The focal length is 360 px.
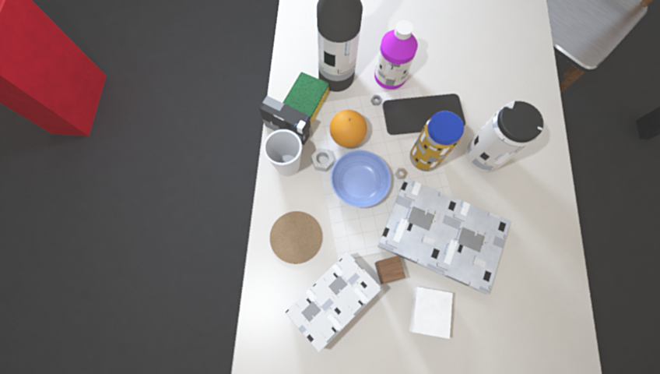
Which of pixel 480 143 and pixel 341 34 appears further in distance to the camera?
pixel 480 143

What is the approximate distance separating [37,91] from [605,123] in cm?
247.2

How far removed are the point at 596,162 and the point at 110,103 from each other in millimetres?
2320

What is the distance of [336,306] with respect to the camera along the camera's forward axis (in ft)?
1.83

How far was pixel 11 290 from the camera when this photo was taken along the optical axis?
146.2cm

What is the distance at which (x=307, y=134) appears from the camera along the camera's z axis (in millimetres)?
693

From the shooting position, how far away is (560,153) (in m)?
0.71

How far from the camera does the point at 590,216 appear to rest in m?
1.58

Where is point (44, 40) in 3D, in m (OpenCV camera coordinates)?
(-1.105, -0.565, 1.384)

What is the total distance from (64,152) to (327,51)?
158.5 cm

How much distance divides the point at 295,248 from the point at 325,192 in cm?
11.9

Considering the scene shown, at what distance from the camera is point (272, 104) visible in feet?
2.14

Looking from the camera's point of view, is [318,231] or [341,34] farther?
[318,231]

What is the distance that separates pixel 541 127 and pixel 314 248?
0.42m

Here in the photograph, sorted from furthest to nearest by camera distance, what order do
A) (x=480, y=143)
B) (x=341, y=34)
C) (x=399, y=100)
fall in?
(x=399, y=100) > (x=480, y=143) > (x=341, y=34)

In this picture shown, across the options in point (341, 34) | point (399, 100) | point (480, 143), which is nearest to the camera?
point (341, 34)

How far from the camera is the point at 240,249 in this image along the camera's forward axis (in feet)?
5.00

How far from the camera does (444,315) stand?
23.14 inches

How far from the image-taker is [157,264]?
59.06 inches

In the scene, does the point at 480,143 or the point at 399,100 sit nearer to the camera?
the point at 480,143

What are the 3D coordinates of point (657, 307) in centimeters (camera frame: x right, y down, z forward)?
(135.1, 49.6, 147.4)

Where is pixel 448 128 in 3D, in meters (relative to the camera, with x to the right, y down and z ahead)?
(0.190, -0.094, 0.572)

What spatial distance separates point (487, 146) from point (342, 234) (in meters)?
0.30
